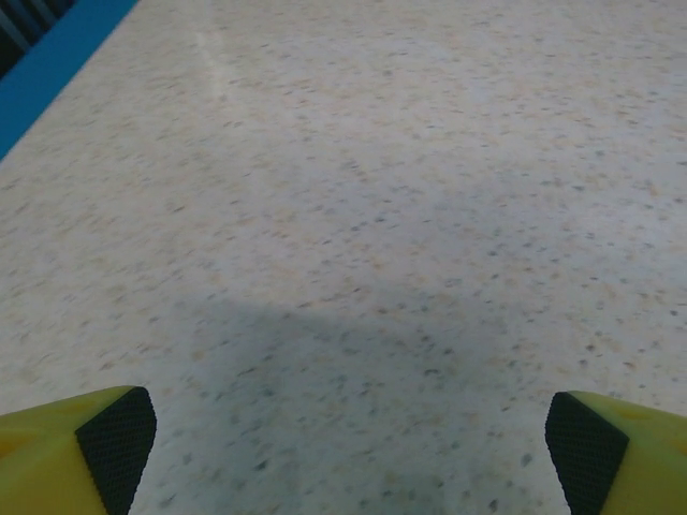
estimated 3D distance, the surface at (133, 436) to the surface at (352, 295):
0.108 metres.
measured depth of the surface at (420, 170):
0.213 metres.
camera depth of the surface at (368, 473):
0.144 metres.
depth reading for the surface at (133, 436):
0.086 metres.
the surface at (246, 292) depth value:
0.188 metres.
